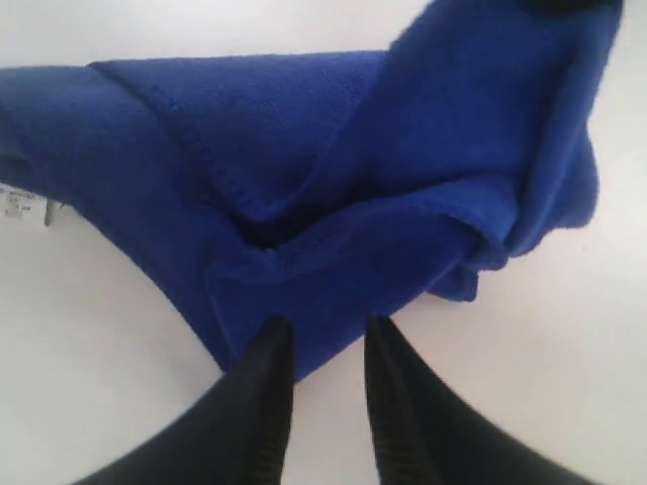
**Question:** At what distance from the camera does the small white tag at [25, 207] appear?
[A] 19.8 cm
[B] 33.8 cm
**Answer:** A

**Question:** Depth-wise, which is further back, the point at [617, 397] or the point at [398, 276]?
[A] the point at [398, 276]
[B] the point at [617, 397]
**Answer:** B

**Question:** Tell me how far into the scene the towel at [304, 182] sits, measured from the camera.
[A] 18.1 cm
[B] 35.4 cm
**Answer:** A

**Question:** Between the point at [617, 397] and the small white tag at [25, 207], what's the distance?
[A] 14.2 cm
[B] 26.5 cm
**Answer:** B

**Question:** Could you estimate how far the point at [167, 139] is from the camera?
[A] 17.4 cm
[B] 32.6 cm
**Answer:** A

